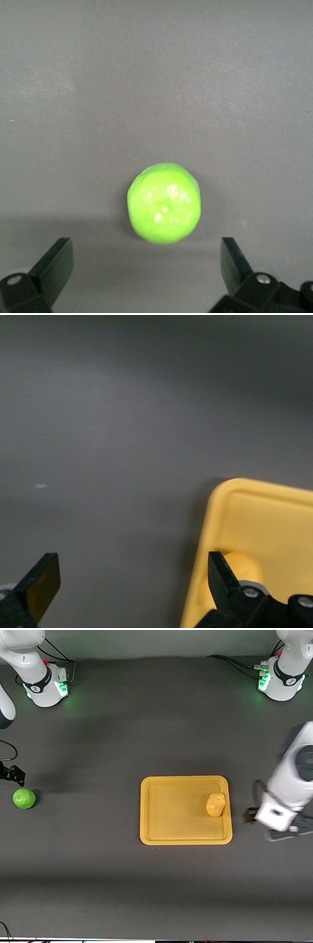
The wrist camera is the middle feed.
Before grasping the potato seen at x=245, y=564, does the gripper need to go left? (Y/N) N
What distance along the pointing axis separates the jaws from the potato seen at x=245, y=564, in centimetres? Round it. It's 17 centimetres.
